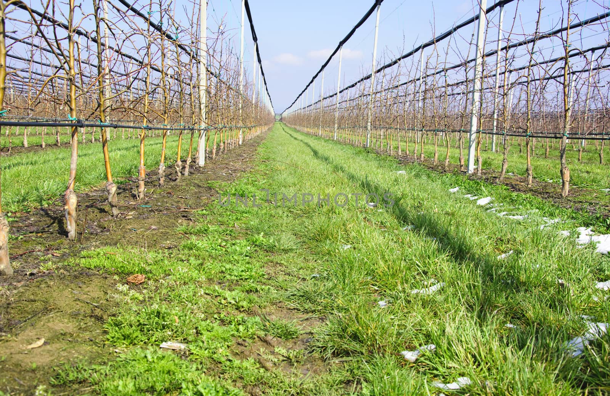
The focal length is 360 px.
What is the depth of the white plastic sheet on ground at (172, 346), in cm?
193.4
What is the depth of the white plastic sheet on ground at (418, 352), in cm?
191.5
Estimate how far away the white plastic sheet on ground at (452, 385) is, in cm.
165.7
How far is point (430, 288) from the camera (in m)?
2.54
